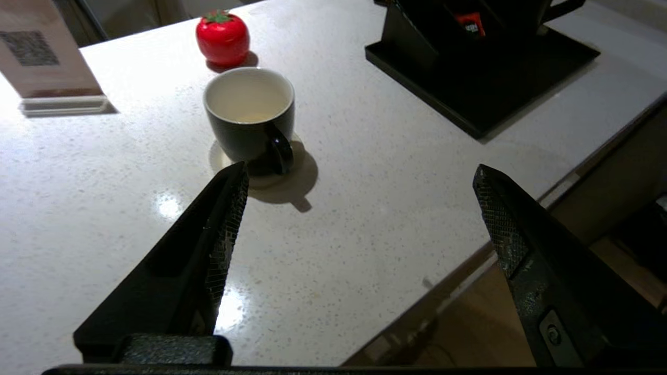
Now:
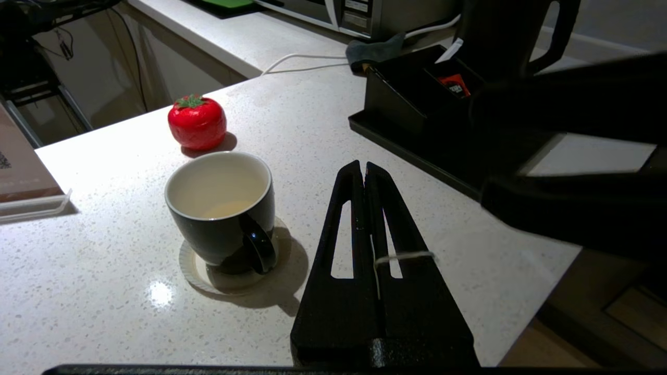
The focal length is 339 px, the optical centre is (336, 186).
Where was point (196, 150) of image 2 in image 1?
[220, 65]
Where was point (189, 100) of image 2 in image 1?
[216, 15]
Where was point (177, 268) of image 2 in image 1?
[207, 166]
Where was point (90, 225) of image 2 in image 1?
[130, 124]
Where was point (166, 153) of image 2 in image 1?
[193, 66]
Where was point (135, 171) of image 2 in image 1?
[165, 79]
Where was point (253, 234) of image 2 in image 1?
[276, 140]
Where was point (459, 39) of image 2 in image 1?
out of view
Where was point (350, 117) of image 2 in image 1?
[366, 47]
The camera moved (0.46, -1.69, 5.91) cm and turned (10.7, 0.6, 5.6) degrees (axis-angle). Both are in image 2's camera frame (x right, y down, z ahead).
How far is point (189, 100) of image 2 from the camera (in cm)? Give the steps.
Match in image 1: (216, 15)
Lens distortion: small
Corrected for the turn = (216, 15) rotated by (-10.7, -0.6, -5.6) degrees = (208, 99)
Disparity in x = 208 − 189 = 19 px
Pixels from centre = 208 − 336 = -128 px
Depth = (focal length × move right − pixels from centre × move ahead) / disparity = (339 × 0.46 − (-128) × 5.91) / 19 = (155.94 − (-756.48)) / 19 = 912.42 / 19 = 48.0 cm
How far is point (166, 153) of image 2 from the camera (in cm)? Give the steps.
Match in image 1: (193, 66)
Lens distortion: small
Corrected for the turn = (193, 66) rotated by (-10.7, -0.6, -5.6) degrees = (187, 147)
Disparity in x = 187 − 166 = 21 px
Pixels from centre = 187 − 336 = -149 px
Depth = (focal length × move right − pixels from centre × move ahead) / disparity = (339 × 0.46 − (-149) × 5.91) / 21 = (155.94 − (-880.59)) / 21 = 1036.53 / 21 = 49.4 cm
